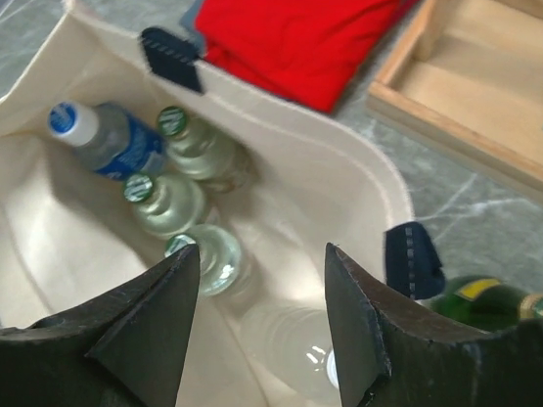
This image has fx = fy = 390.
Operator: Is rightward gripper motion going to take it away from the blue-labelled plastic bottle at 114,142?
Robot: Yes
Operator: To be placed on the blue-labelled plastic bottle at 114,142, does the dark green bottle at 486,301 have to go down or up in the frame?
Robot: Up
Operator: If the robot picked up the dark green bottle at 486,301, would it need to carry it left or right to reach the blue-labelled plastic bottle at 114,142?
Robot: Left
